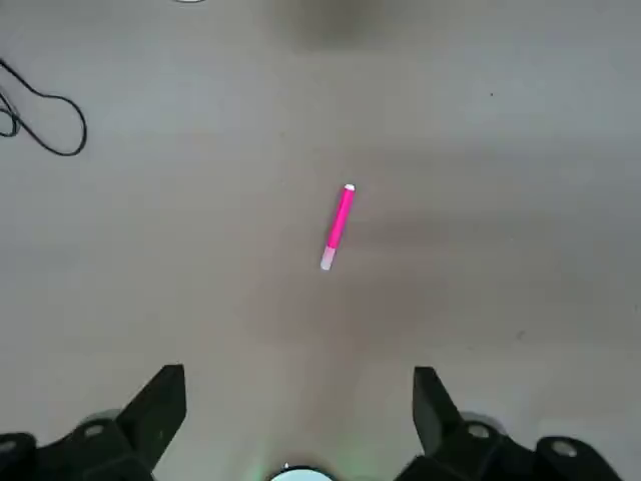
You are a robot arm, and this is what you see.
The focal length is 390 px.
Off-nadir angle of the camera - 16 degrees
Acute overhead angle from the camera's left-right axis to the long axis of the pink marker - 73 degrees
